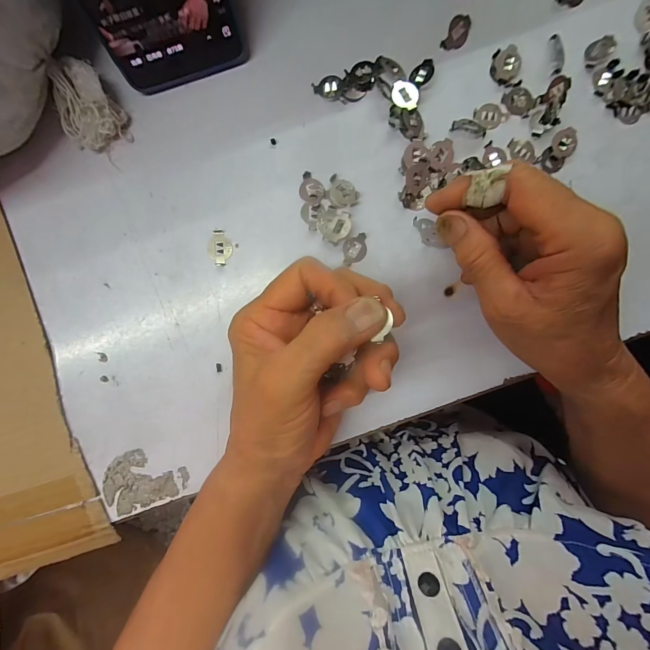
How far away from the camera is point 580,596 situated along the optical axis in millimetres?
176

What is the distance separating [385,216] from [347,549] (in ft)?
0.700

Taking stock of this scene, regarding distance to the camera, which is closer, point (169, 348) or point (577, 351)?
point (577, 351)

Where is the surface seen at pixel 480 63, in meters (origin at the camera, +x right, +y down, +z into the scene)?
(0.102, -0.171, 0.225)

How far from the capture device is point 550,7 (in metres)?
0.223

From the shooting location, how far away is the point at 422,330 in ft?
0.784

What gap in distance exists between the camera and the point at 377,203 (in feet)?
0.753

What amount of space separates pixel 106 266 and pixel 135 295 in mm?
27

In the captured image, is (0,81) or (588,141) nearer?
(0,81)

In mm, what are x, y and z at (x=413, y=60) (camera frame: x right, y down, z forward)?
(57, -171, 222)

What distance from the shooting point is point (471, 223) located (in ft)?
0.612

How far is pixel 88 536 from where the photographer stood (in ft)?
0.776

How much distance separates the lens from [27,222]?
0.229 meters

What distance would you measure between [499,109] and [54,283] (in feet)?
1.042

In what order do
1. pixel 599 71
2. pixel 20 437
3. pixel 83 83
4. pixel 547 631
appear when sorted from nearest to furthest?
pixel 547 631, pixel 83 83, pixel 599 71, pixel 20 437

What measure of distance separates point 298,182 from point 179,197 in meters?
0.079

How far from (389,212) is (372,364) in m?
0.117

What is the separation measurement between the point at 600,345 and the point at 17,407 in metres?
0.405

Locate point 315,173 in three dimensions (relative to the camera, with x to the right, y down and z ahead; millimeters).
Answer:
(-6, -100, 227)

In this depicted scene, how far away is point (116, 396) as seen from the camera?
0.772 feet

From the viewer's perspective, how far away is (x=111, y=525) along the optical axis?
23.7 centimetres

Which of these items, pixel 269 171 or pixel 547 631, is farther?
pixel 269 171

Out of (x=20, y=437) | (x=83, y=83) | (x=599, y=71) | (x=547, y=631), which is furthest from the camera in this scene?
(x=20, y=437)
